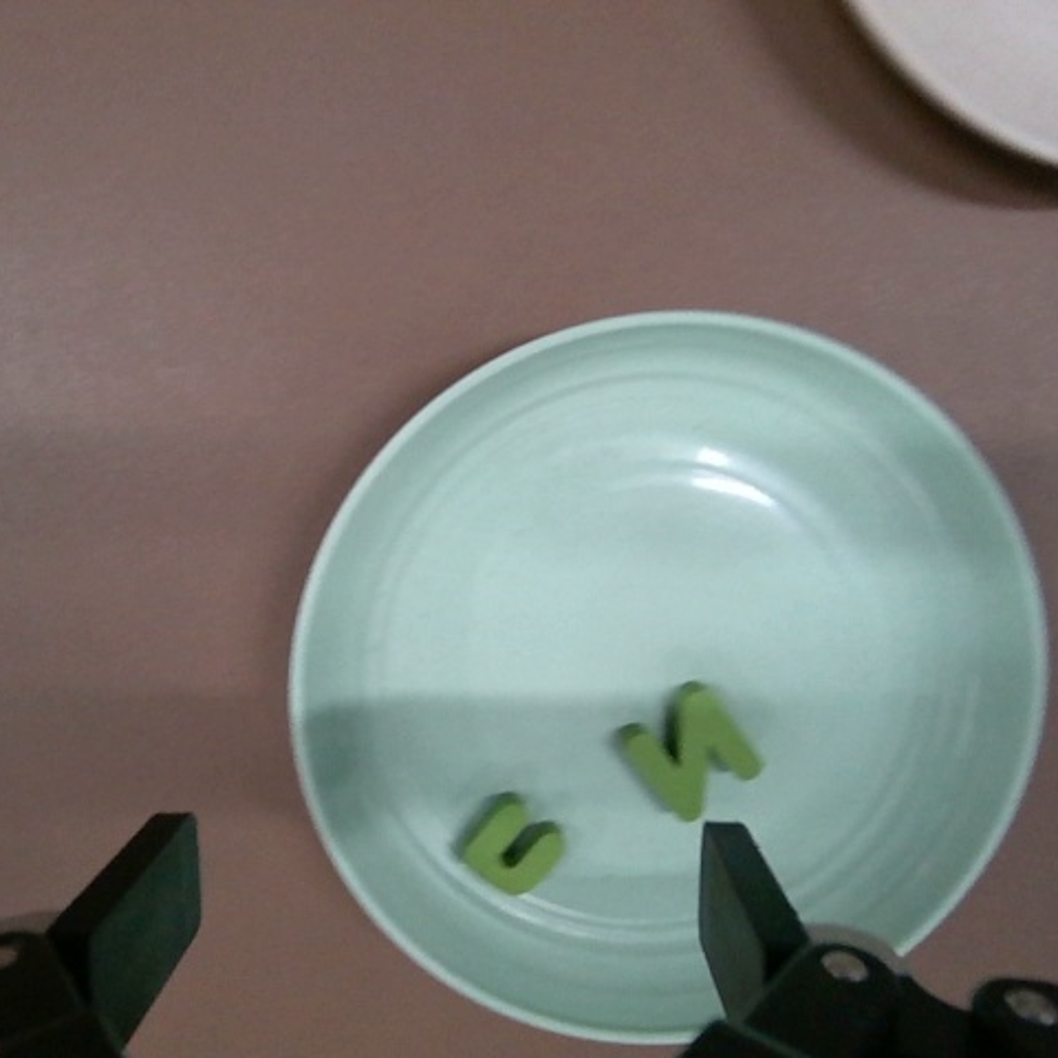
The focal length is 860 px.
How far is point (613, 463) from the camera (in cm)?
23.4
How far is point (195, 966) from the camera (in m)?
0.257
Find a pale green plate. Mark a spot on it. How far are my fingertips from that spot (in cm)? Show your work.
Where the fingertips would meet: pixel (451, 861), depth ≈ 16.4 cm
Pale green plate: pixel (657, 501), depth ≈ 23.6 cm
Ahead = object depth - fingertip depth = 23.6 - 16.4 = 7.2 cm
Right of the fingertips ≈ 5.3 cm
Down from the fingertips ≈ -7.3 cm
Total distance = √(ahead² + right² + down²) = √(7.2² + 5.3² + (-7.3)²) = 11.5 cm
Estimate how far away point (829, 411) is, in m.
0.224
